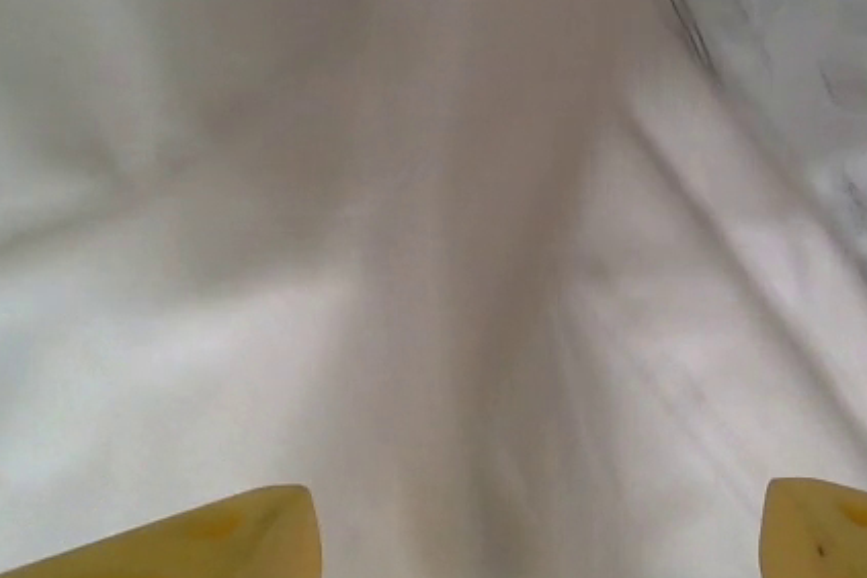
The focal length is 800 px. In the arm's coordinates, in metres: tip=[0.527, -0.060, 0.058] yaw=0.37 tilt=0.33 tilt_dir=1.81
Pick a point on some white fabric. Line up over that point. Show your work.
White fabric: pixel (230, 138)
Where the gripper would land: (527, 407)
Error right in the picture ≈ -0.044 m
Error up in the picture ≈ 0.045 m
Picture right, in the arm's axes = (cos(yaw), sin(yaw)) = (cos(0.37), sin(0.37)) = (0.932, 0.362)
Picture up, in the arm's axes = (-sin(yaw), cos(yaw)) = (-0.362, 0.932)
Move = error right × picture right + error up × picture up = -0.044 × (0.932, 0.362) + 0.045 × (-0.362, 0.932) = (-0.057, 0.026) m
Target = tip + move = (0.527, -0.060) + (-0.057, 0.026) = (0.470, -0.034) m
Length of the move = √((-0.057)² + 0.026²) = 0.063 m
Lined up before moving (within 0.02 m)? 0.063 ≥ 0.02, so no
